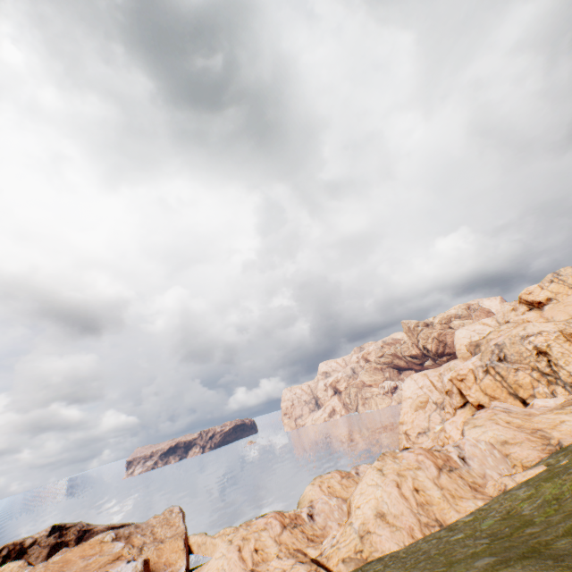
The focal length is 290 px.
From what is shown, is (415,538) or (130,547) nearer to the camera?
(415,538)

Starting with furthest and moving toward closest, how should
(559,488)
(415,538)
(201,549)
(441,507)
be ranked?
(201,549) → (441,507) → (415,538) → (559,488)

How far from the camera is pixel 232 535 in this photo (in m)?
28.7

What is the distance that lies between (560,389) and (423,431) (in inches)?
1494

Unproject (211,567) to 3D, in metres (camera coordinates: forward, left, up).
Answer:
(25.95, 6.77, -25.59)

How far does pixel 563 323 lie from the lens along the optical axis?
5259cm

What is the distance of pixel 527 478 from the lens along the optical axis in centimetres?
2447

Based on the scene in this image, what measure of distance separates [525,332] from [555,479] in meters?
42.5

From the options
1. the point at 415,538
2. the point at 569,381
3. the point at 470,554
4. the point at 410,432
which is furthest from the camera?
the point at 410,432

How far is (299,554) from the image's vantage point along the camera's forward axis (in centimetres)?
2150

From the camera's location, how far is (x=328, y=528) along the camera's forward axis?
95.9 feet

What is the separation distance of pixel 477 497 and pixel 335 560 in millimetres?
12906

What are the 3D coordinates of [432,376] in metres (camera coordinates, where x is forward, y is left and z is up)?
(78.38, -40.04, -24.86)

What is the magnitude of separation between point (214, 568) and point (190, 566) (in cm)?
4146

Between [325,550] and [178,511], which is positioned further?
[178,511]

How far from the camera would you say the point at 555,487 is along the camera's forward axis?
62.2 feet

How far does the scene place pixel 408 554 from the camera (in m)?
18.6

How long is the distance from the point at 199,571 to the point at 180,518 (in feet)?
89.0

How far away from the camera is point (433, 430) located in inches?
2928

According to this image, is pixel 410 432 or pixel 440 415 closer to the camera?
pixel 440 415

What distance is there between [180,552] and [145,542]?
1064cm

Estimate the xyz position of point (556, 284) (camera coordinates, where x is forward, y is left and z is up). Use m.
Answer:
(67.62, -63.93, 0.32)

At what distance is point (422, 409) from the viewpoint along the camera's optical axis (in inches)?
3125
